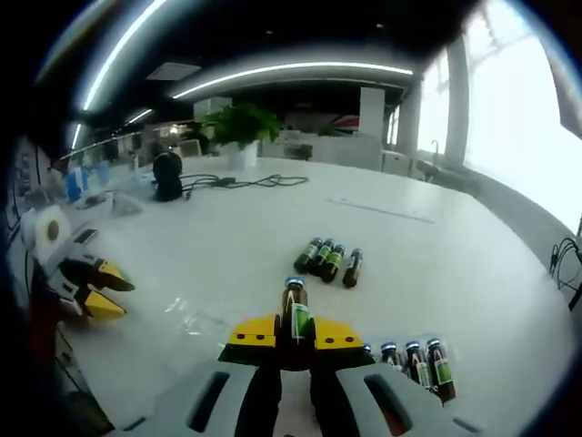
- Tell me the distance from the viewpoint to the point at column 242, row 109. Answer in meters. Answer in JSON.
- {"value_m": 0.674}
- What is the distance between the camera and the point at column 374, row 198? Answer in meters. Answer in JSON.
- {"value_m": 0.526}
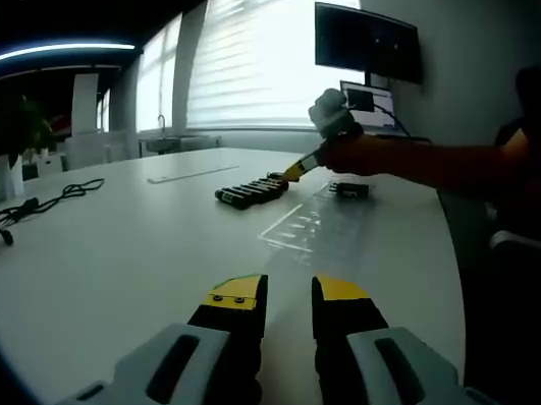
- Tell me the distance from the viewpoint to the point at column 219, row 19. Answer in meters. Answer in JSON.
- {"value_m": 1.538}
- What is the distance between the camera and the point at column 295, row 69? Answer in meters. Answer in JSON.
- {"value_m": 1.302}
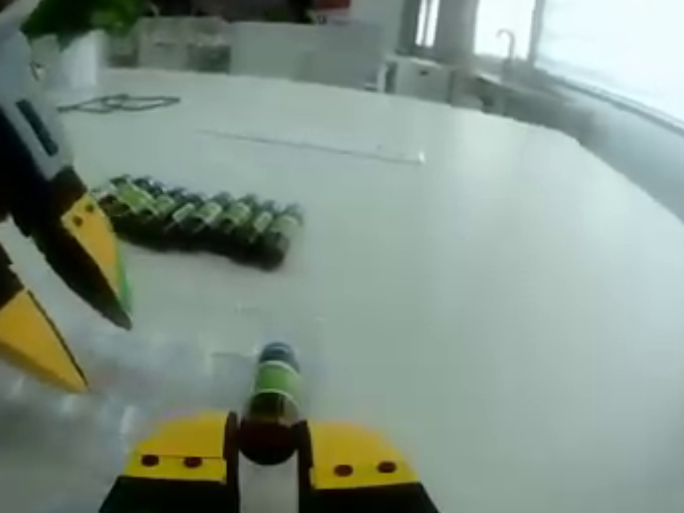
- Tell me the distance from the viewpoint to the point at column 454, row 453. Answer in meters. Answer in JSON.
- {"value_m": 0.155}
- What is the distance between the camera and the point at column 556, row 71? Answer in meters. Answer in JSON.
- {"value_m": 1.908}
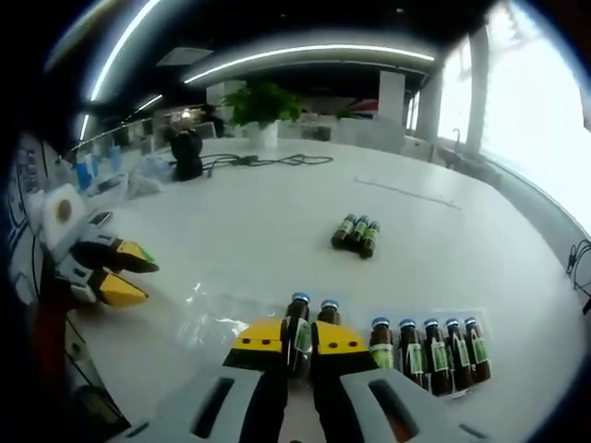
- Tell me the distance from the viewpoint to the point at column 399, row 158. Answer in meters. Answer in JSON.
- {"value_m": 0.810}
- What is the distance between the camera and the point at column 187, row 245? Answer in meters. Answer in JSON.
- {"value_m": 0.231}
